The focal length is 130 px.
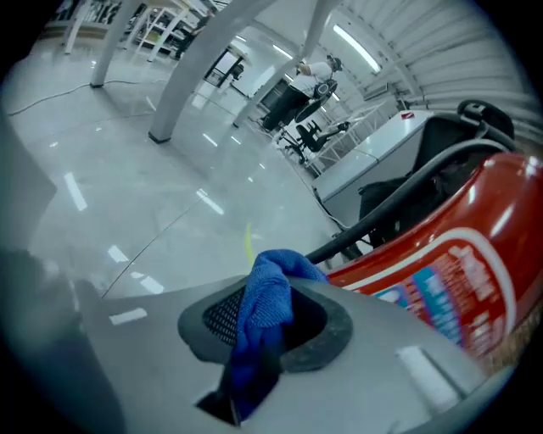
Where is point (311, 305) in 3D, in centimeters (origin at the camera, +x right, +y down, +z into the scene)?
(2.4, 5.4, 6.3)

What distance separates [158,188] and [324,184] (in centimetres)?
137.1

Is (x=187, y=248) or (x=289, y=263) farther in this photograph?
(x=187, y=248)

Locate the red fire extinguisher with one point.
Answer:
(462, 255)

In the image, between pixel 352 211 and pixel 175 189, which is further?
pixel 352 211

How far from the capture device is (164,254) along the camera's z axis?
0.573ft

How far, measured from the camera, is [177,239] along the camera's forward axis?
0.207 metres

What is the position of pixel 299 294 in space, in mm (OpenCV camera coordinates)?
(19, 52, 72)

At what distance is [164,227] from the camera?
199mm

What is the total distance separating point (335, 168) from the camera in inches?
52.04

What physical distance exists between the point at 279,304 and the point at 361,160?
137.8 centimetres

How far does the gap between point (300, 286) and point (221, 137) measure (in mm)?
719

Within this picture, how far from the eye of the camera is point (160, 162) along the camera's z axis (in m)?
0.262

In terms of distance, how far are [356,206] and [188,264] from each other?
1.318 metres

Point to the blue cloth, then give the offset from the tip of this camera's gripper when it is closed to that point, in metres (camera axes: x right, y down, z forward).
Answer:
[271,298], offset (0.007, -0.001, -0.037)

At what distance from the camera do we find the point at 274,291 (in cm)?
7.3

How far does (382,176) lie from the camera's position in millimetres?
894

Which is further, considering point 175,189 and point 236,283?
point 175,189

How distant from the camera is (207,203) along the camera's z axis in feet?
1.007
